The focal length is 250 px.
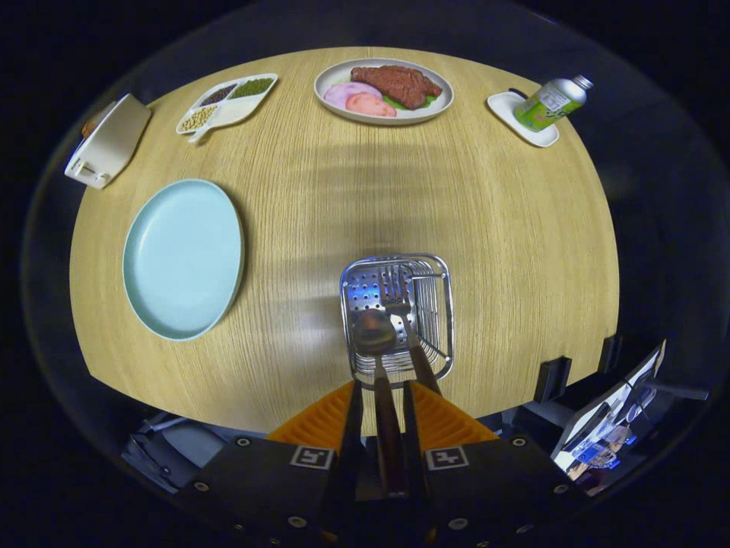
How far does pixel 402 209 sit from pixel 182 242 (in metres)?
0.280

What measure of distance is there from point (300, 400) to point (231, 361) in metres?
0.102

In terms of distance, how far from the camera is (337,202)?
273 millimetres

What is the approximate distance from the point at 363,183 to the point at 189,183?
0.222 meters

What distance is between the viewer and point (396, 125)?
0.280 meters

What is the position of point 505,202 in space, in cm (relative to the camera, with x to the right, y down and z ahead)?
(18.4, -11.1, 28.1)

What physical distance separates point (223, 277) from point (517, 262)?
360 mm

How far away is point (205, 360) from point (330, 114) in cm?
41.2

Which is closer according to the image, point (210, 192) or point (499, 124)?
point (210, 192)

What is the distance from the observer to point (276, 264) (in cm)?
26.7

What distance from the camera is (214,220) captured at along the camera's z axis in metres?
0.254

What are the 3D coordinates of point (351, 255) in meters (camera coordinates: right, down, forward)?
(-0.015, -0.023, 0.271)

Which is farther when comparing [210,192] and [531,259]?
[531,259]

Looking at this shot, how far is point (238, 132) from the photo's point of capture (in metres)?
0.272

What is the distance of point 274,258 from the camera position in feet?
0.875

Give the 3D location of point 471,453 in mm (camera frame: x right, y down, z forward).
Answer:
(34, 69, 56)

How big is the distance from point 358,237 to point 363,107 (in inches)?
8.28

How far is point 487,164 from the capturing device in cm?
28.4

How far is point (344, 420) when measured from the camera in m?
0.094

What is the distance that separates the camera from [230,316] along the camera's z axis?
0.261 metres
